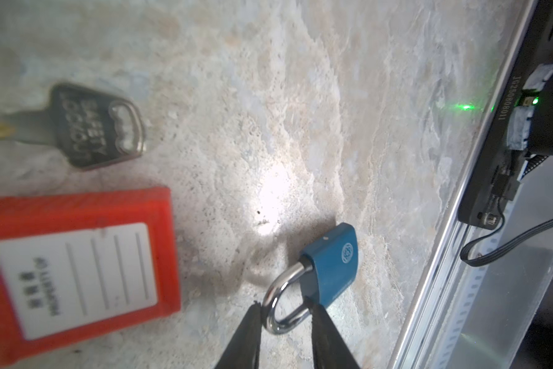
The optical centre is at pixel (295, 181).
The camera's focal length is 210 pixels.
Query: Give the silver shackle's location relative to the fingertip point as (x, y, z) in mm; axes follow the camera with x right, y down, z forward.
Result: (-5, 5, 1)
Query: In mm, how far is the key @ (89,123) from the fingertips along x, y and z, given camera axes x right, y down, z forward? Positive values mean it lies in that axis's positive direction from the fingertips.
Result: (-60, -72, -30)
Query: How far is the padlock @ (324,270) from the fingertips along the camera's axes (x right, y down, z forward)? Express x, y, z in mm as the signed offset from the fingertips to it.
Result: (20, -15, 10)
